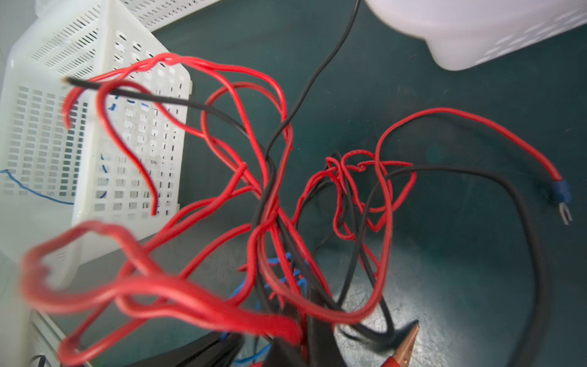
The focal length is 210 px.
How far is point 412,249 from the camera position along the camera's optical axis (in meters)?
0.148

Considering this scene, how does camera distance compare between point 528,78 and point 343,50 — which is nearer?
point 528,78

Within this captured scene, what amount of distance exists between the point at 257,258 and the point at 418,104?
0.488ft

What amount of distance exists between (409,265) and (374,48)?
16.2 cm

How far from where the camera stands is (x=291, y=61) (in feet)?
0.684

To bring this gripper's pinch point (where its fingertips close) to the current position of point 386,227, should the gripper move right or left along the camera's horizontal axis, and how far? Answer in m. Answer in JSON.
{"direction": "right", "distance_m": 0.062}

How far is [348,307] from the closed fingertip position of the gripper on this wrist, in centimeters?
9.1

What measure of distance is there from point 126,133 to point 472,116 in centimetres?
28.3

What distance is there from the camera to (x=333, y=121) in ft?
0.600

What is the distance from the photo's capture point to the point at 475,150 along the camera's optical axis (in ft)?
0.448

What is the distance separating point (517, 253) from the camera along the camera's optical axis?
123mm

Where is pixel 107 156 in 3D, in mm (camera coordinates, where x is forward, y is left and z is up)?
(176, 168, 16)

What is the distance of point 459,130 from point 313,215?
0.123m

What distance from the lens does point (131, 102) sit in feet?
0.639

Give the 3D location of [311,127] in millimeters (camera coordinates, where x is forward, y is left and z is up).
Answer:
(192, -7, 43)

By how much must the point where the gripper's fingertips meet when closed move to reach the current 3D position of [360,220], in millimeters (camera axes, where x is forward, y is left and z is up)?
(70, -46, 18)

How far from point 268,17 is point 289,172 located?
16.6cm

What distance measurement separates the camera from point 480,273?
13.0 centimetres

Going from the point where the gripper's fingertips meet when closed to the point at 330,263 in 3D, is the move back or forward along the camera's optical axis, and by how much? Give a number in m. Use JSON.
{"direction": "forward", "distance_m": 0.079}

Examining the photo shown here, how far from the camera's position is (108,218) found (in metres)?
0.181

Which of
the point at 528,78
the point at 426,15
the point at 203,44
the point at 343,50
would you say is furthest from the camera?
the point at 203,44

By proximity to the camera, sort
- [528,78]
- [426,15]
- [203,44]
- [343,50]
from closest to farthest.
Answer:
[426,15] → [528,78] → [343,50] → [203,44]

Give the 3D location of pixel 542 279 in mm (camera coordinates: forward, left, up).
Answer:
(118, -136, -55)

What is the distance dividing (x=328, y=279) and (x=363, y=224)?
5.4 cm

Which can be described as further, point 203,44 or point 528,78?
point 203,44

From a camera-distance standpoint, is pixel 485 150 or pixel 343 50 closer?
pixel 485 150

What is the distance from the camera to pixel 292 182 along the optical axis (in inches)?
7.74
